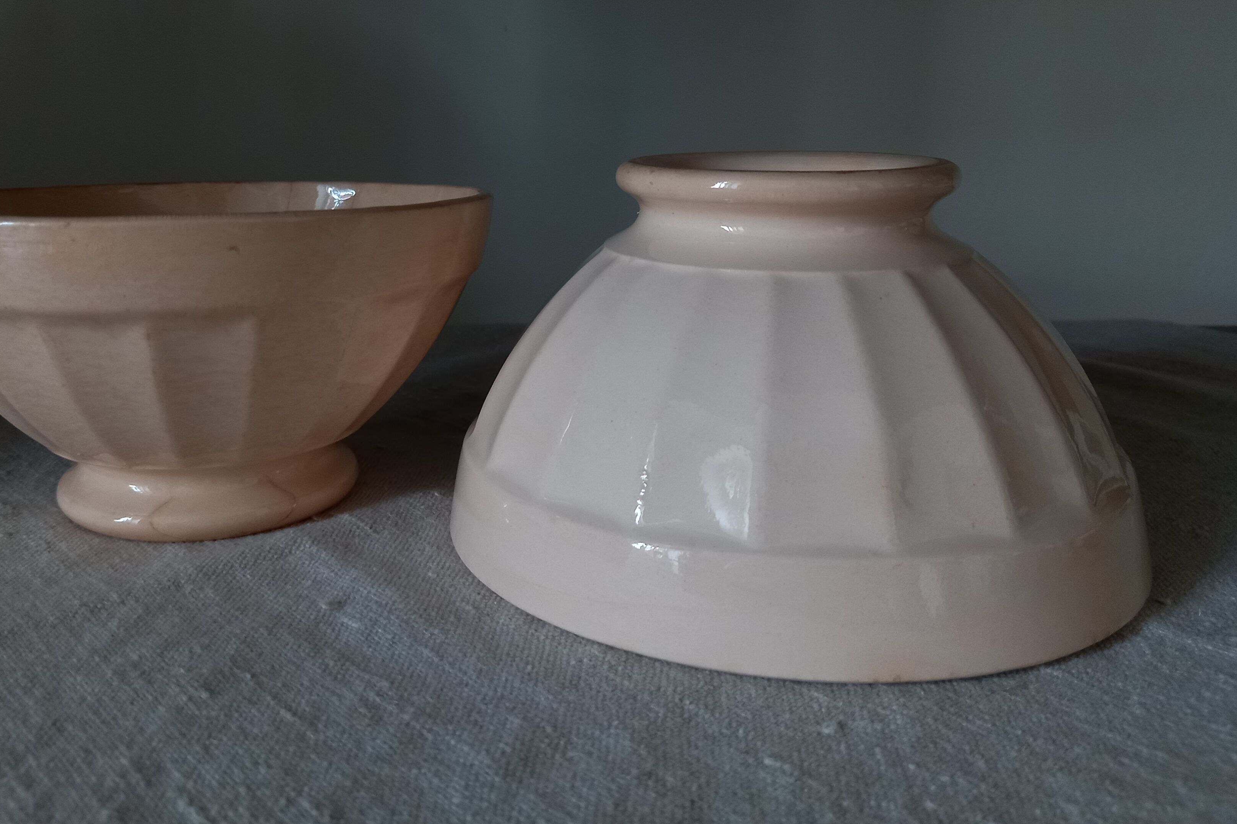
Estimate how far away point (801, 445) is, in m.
0.20
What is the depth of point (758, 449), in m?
0.20
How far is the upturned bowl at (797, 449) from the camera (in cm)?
23.5
